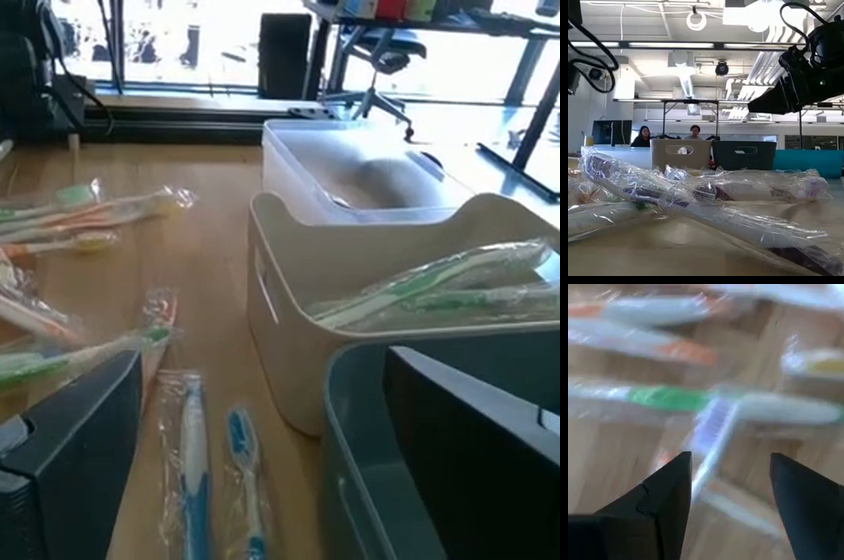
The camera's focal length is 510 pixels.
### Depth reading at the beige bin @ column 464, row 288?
approximately 11.9 inches

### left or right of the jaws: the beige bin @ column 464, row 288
right

